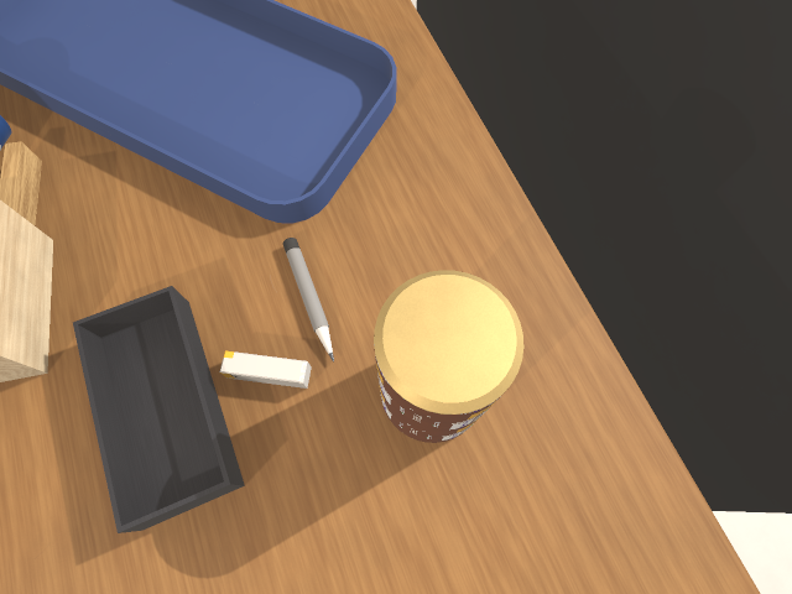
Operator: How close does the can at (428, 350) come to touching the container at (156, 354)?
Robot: 3.8 inches
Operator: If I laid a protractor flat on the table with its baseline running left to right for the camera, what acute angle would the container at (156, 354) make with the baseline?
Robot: 67°
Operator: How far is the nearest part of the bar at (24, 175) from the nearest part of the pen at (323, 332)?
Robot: 7.3 inches
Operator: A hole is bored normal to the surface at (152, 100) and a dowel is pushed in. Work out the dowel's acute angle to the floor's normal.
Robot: 0°
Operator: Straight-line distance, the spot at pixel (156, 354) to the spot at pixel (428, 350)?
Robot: 8.3 inches
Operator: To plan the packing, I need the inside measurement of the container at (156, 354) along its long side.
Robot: 4.9 inches
